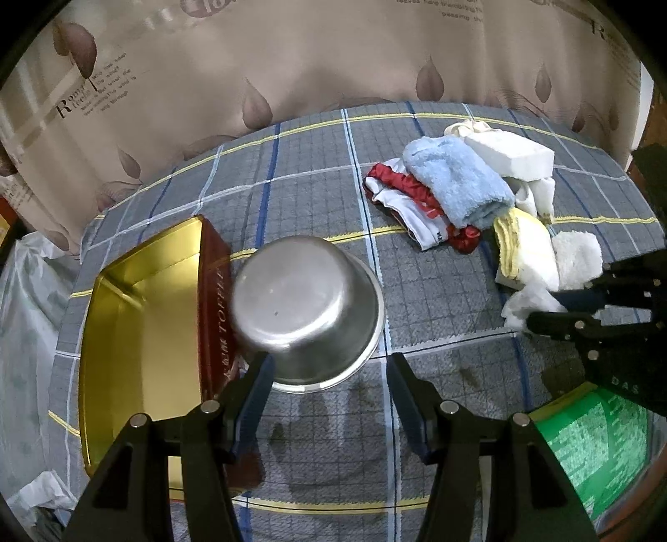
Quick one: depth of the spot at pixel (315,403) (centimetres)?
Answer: 16cm
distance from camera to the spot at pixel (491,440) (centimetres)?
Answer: 6cm
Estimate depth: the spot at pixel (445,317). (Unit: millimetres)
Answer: 174mm
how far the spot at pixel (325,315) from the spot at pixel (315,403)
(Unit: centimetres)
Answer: 6cm
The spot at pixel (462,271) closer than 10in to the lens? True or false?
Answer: True
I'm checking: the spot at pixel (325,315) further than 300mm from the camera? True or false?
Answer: False
